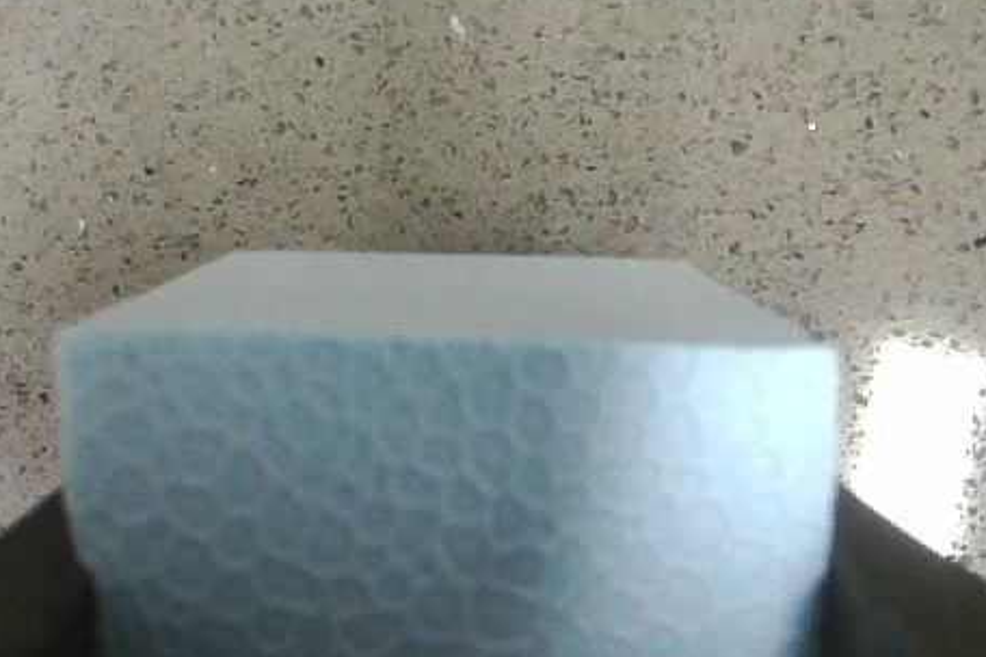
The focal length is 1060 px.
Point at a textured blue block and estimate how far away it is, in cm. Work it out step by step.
Location: (444, 528)
Endpoints: (74, 528), (829, 528)
Apparent size = 829 − 74 = 755 px
Actual size ≈ 5.9 cm
Depth = focal length × actual size ÷ apparent size = 1060 × 5.9 ÷ 755 = 8.3 cm
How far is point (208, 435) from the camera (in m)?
0.082
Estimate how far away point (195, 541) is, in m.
0.083
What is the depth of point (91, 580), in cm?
8.3
